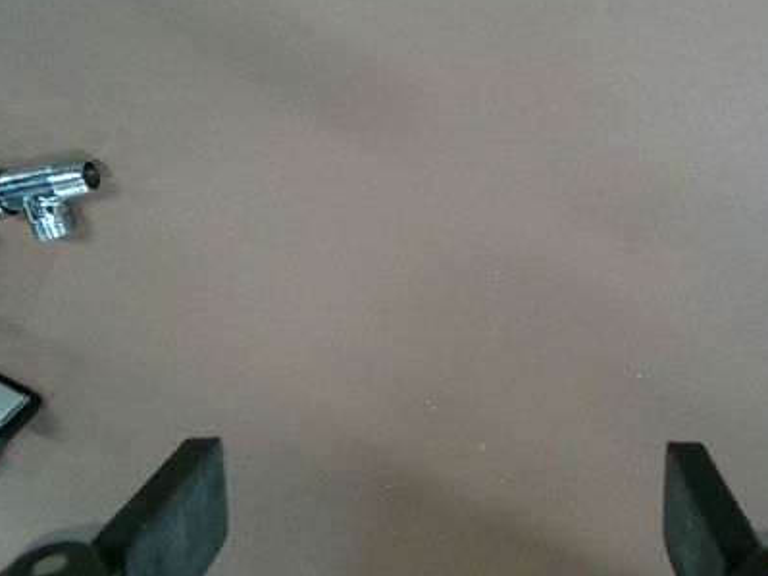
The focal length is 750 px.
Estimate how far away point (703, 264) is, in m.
0.384
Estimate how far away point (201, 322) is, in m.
0.401
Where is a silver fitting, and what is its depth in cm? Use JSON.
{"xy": [43, 193], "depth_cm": 36.5}
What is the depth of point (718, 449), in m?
0.411
